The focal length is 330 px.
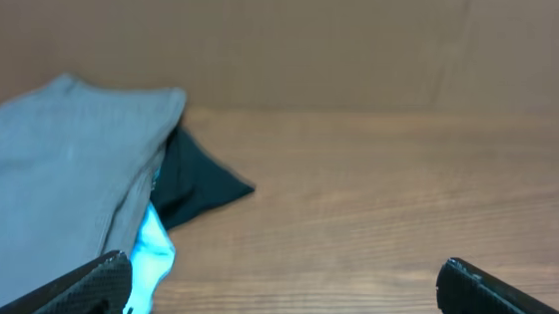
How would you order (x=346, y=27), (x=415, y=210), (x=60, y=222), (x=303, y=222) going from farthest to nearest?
1. (x=346, y=27)
2. (x=415, y=210)
3. (x=303, y=222)
4. (x=60, y=222)

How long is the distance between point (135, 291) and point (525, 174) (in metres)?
0.507

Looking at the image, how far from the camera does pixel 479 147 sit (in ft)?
1.685

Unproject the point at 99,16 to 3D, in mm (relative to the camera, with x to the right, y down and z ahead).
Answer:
(-276, -216, 500)

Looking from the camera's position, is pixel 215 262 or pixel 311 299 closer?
pixel 311 299

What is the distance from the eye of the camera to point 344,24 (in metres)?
0.528

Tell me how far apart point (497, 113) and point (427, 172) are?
0.322 m

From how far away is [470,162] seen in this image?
1.542ft

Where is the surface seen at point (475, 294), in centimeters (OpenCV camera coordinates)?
(4.8, 3.3, 7.7)

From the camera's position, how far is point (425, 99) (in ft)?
2.023

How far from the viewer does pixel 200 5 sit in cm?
50.0

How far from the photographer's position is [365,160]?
1.523 feet

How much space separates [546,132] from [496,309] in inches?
26.47

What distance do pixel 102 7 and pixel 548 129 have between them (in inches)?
31.31

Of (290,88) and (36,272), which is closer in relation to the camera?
(36,272)

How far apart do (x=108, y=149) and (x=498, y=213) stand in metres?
0.456

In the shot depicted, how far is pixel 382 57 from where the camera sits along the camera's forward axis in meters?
0.564

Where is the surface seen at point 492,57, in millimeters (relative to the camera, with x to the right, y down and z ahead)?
(390, -182, 576)

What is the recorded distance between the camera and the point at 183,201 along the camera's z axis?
0.359 m

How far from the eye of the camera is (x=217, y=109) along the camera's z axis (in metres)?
0.597

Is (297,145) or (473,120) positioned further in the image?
(473,120)

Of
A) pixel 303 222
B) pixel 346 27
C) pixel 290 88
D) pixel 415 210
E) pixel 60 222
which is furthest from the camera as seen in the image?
pixel 290 88
